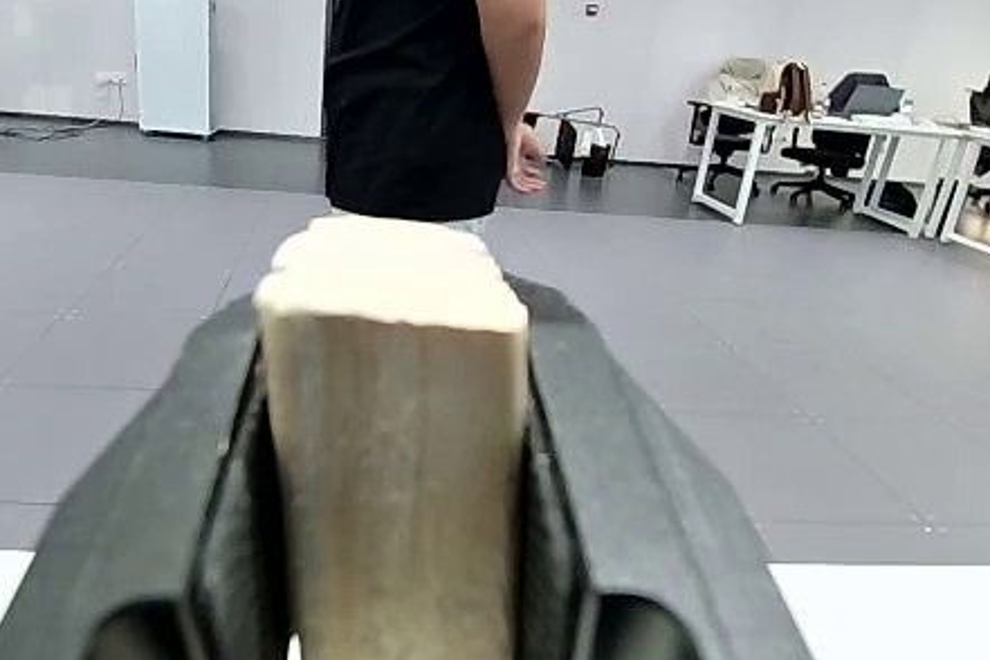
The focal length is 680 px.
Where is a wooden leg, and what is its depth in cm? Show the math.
Location: (391, 319)
Endpoints: (286, 502), (517, 502)
Apparent size = 517 − 286 = 231 px
Real size ≈ 2.2 cm
Depth = focal length × real size / apparent size = 680 × 2.2 / 231 = 6.5 cm
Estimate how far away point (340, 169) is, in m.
1.08
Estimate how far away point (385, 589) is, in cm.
6.8
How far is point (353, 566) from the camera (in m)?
0.07
